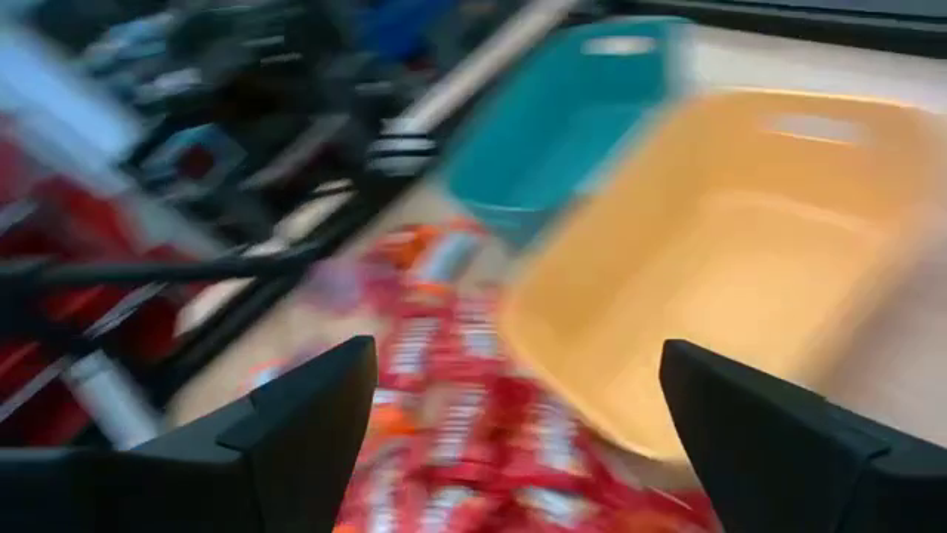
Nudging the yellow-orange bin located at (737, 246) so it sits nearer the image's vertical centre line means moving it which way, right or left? Left
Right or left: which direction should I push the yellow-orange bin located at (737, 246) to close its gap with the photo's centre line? Left
